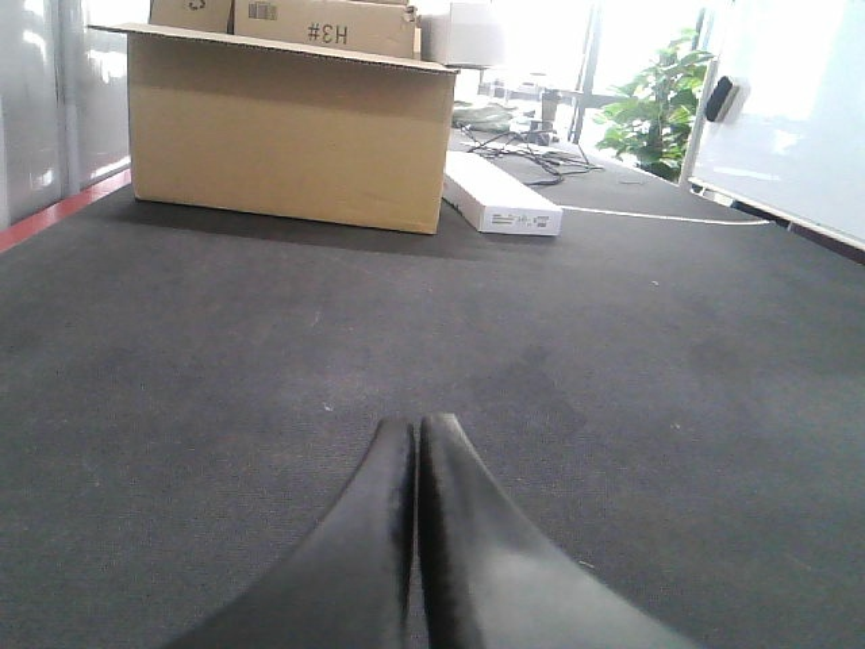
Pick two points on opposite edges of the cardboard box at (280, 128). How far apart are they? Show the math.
Real size ≈ 44.4 cm
Edge pixels: (130, 110), (446, 148)
Size in the image = √((446 − 130)² + (148 − 110)²) = 318 px
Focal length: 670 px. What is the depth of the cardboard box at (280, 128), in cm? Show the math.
Depth = focal length × real size / size in the image = 670 × 44.4 / 318 = 93.5 cm
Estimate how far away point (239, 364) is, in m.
0.545
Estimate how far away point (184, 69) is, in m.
0.911
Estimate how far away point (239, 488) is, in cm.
39.6
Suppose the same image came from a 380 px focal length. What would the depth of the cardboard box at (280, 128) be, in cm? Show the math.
Depth = focal length × real size / size in the image = 380 × 44.4 / 318 = 53.1 cm
